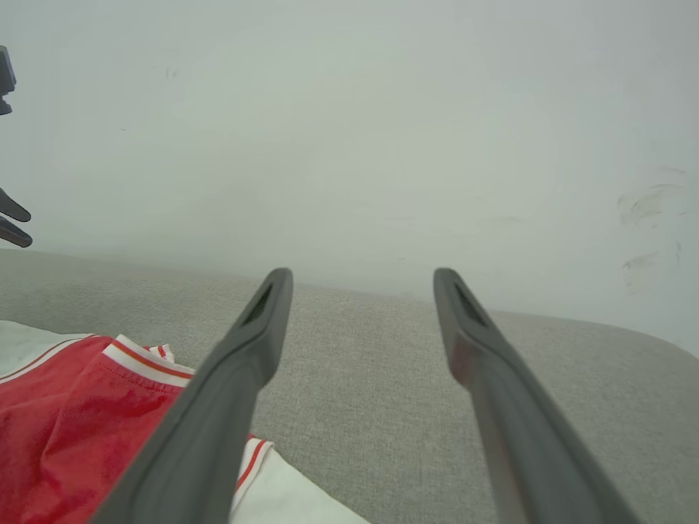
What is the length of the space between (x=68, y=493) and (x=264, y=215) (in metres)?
0.477

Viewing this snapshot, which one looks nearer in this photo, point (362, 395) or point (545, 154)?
point (362, 395)

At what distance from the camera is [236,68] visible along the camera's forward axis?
53.3 cm

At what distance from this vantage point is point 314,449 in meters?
0.236

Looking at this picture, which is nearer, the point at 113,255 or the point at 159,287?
the point at 159,287

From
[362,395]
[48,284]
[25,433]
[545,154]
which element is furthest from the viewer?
[545,154]

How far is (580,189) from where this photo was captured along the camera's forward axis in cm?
51.2

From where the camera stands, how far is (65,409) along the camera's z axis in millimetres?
201

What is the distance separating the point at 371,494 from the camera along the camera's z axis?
21.3 centimetres

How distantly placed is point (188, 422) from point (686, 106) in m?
0.663

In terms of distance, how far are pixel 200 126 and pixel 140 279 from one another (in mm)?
275

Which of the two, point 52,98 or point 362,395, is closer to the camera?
point 362,395

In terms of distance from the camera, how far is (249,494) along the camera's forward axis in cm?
20.7

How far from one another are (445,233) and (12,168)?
832 millimetres

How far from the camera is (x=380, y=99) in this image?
514 mm

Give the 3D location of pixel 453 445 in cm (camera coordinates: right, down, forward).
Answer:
(7.3, 12.9, 24.6)

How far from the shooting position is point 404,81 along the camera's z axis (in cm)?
50.0

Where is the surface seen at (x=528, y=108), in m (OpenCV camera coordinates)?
(0.251, -0.215, 0.485)

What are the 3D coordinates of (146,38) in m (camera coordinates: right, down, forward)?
(-0.314, -0.346, 0.540)

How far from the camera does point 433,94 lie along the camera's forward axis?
0.500 metres

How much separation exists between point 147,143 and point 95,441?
0.539 m

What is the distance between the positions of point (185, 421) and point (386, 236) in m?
0.543

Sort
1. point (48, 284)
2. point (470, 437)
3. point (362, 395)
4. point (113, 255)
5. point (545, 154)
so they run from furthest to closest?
point (113, 255)
point (545, 154)
point (48, 284)
point (362, 395)
point (470, 437)
